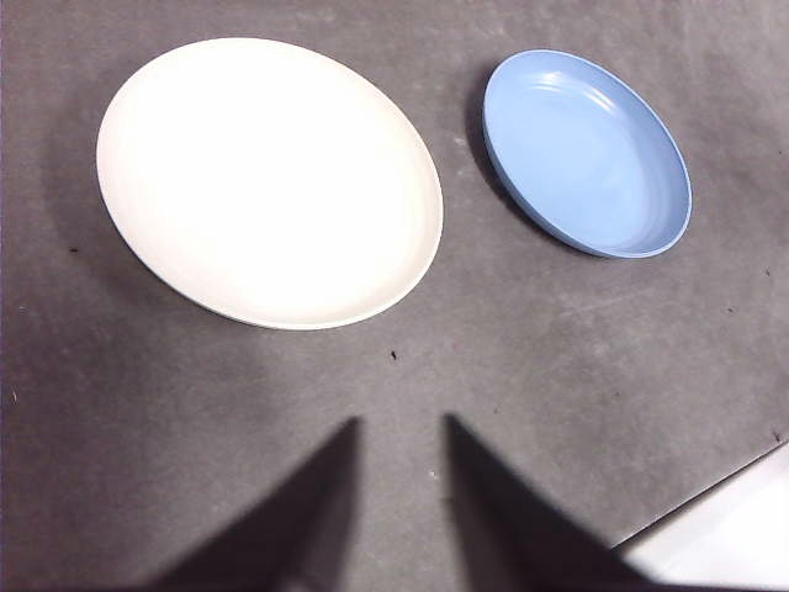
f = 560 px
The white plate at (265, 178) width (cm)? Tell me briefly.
The white plate at (265, 178) has a width of 20.2 centimeters.

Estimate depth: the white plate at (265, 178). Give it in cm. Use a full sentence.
The white plate at (265, 178) lies at roughly 35.3 centimeters from the camera.

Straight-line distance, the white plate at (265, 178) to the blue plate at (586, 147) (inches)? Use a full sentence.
The white plate at (265, 178) and the blue plate at (586, 147) sit about 11.3 inches from each other.

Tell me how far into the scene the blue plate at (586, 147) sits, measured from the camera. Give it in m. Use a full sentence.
In this image, the depth of the blue plate at (586, 147) is roughly 0.489 meters.

